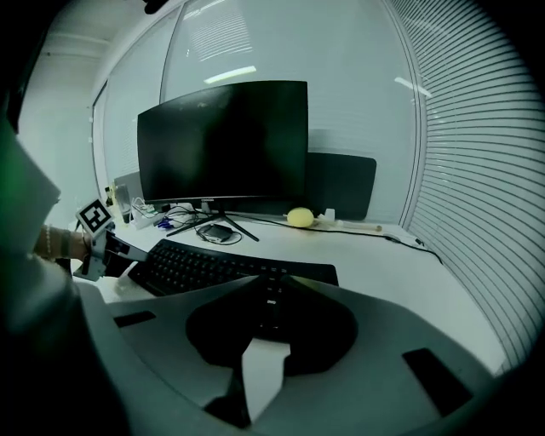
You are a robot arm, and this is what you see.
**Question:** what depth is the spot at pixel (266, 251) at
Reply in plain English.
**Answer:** The range from the camera to the spot at pixel (266, 251) is 33.1 cm.

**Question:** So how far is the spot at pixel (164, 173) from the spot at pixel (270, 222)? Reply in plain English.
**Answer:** The spot at pixel (164, 173) and the spot at pixel (270, 222) sit about 41.9 cm from each other.

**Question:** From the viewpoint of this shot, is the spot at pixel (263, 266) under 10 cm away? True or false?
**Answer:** false

